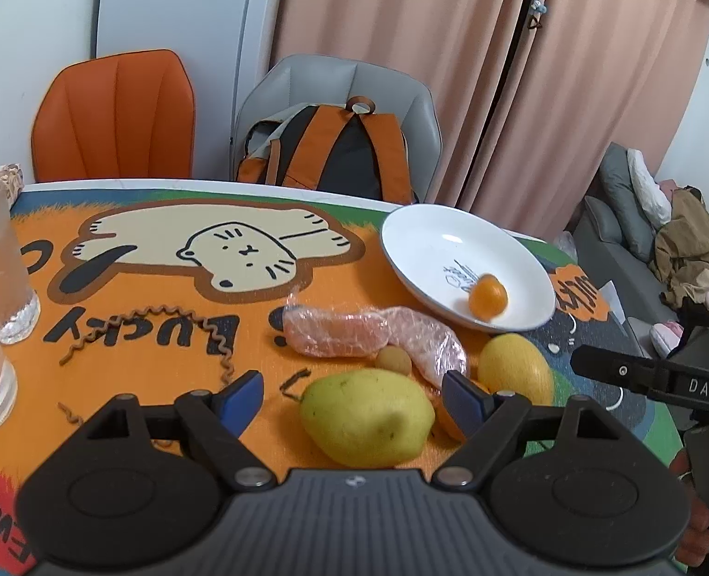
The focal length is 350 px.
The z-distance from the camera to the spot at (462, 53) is 117.6 cm.
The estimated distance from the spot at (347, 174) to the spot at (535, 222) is 158.7 cm.
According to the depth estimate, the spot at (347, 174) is 64.8 cm from the camera.
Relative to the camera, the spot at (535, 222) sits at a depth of 180.3 cm.
